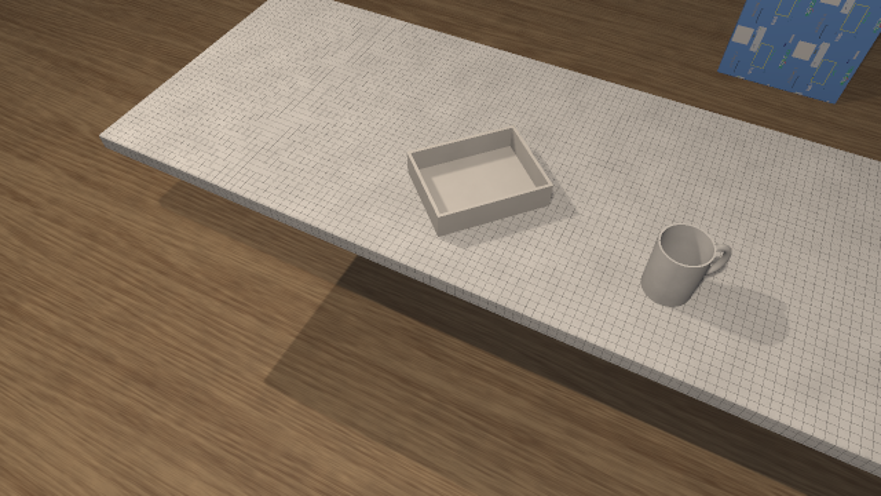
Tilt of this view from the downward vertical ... 38 deg
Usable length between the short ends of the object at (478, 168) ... 168 mm
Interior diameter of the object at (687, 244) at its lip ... 65 mm
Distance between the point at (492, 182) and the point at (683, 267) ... 321 mm
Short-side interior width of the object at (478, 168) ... 130 mm
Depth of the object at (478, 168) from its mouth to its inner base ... 39 mm
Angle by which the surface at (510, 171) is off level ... 0 deg
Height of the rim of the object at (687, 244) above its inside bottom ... 87 mm
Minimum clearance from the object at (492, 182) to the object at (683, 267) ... 170 mm
